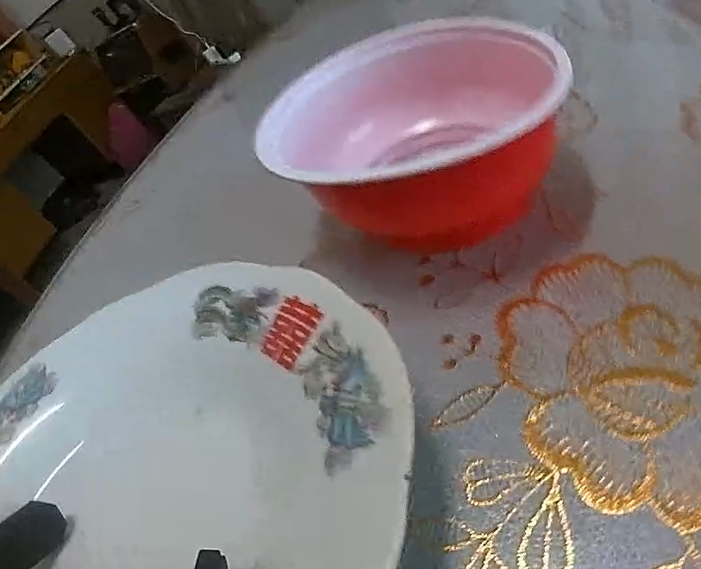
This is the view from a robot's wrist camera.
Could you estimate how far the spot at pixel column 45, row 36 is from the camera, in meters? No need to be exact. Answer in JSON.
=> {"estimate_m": 2.3}
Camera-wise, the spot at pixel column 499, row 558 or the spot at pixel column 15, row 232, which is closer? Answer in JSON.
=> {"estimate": "spot at pixel column 499, row 558"}
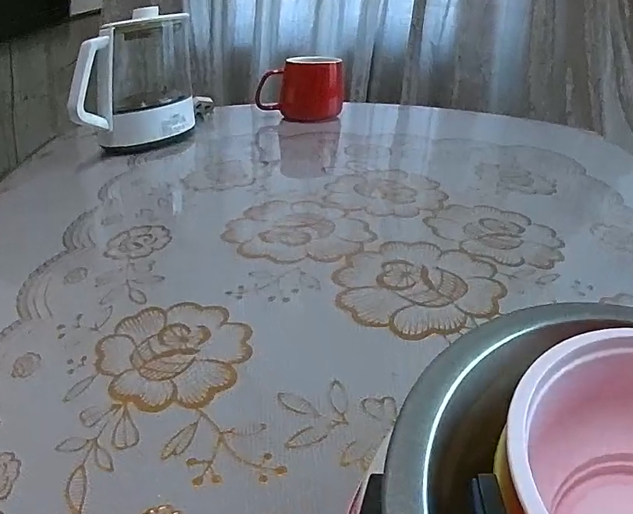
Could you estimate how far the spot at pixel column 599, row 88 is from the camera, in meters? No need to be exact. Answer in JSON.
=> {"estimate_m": 1.5}
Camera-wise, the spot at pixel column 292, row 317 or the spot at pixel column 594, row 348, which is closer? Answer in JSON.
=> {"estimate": "spot at pixel column 594, row 348"}
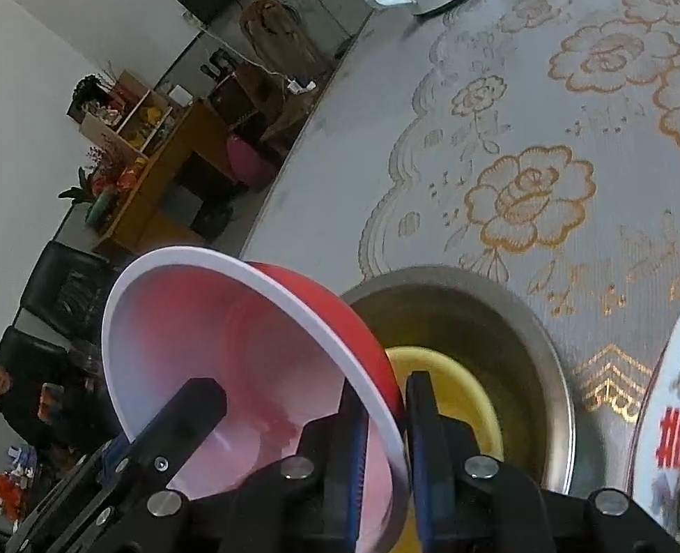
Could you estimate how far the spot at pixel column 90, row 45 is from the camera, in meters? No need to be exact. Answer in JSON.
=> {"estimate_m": 2.5}
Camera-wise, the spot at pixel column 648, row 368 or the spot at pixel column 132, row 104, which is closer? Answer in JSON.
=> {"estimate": "spot at pixel column 648, row 368"}
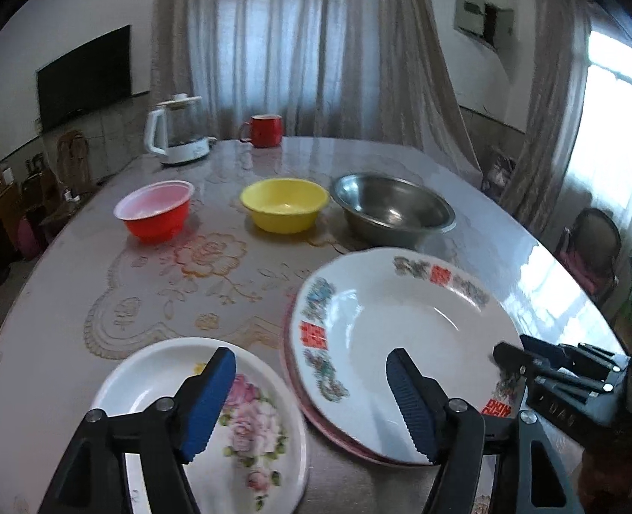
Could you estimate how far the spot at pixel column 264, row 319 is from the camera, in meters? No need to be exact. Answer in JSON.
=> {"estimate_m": 0.2}
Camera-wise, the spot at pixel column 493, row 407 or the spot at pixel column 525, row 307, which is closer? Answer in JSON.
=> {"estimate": "spot at pixel column 493, row 407"}
